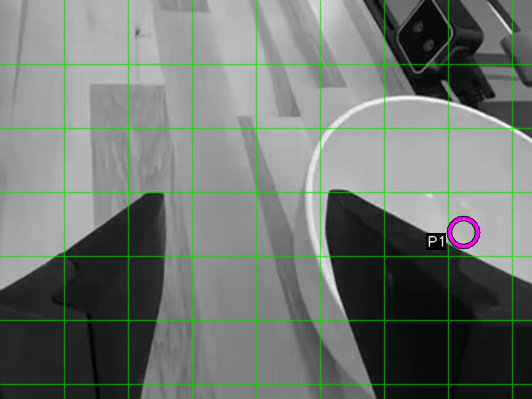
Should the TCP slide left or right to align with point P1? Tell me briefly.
Hmm, right.
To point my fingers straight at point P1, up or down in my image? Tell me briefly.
In the picture, down.
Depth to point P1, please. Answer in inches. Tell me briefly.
Somewhere near 10.1 inches.
